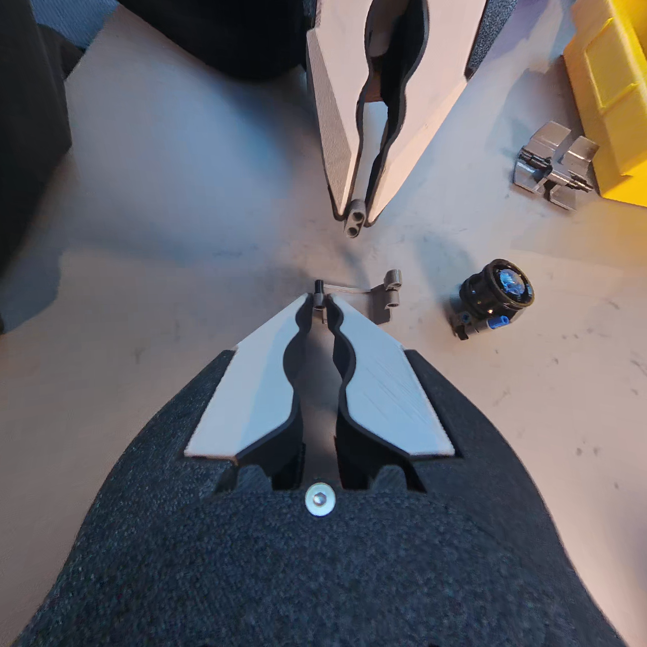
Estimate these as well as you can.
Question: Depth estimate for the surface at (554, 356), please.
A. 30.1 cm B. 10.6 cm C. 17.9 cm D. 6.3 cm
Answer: C

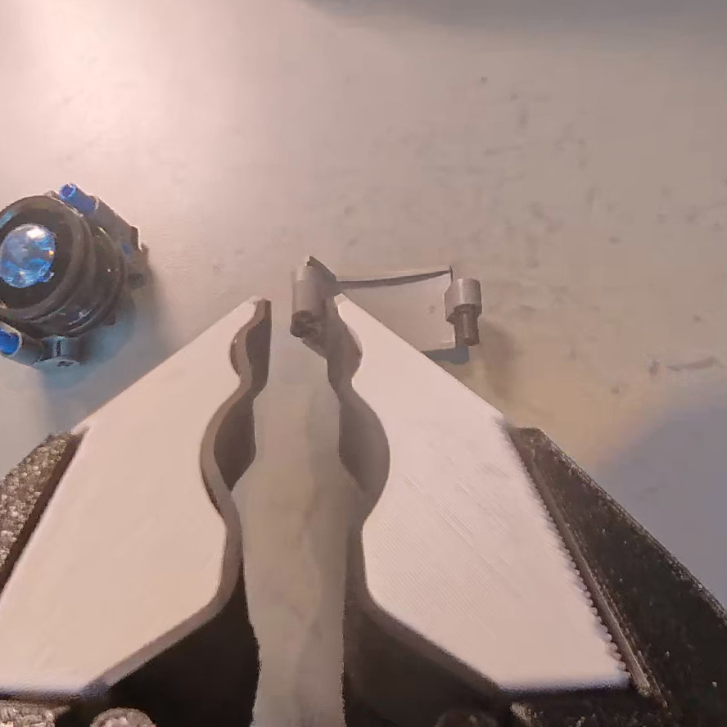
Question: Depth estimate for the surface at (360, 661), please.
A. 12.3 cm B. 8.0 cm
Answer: B

